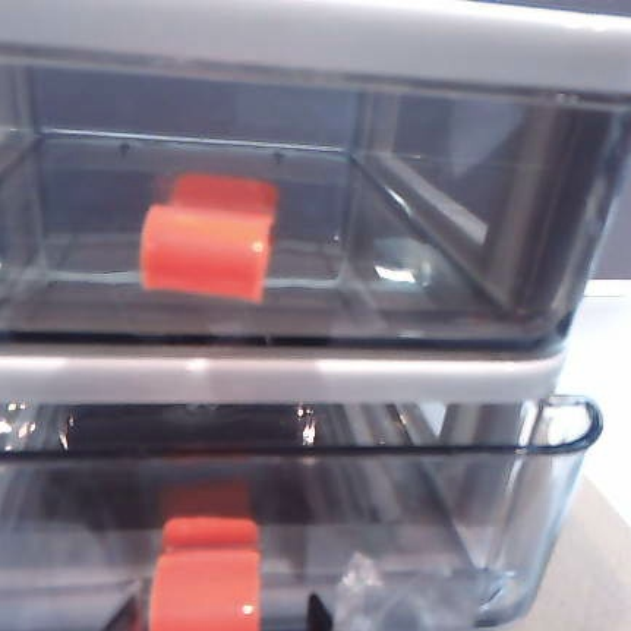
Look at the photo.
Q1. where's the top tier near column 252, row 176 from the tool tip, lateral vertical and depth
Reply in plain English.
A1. 0.3 centimeters to the right, 5.6 centimeters up and 2.9 centimeters forward, gripper frame.

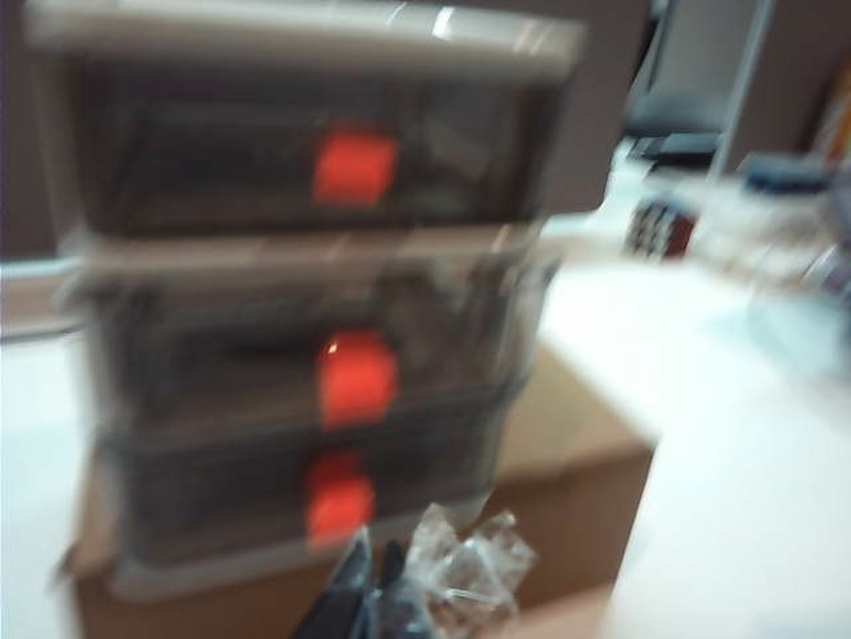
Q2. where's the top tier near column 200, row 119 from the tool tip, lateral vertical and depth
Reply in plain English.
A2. 4.5 centimeters to the left, 5.3 centimeters up and 7.7 centimeters forward, gripper frame.

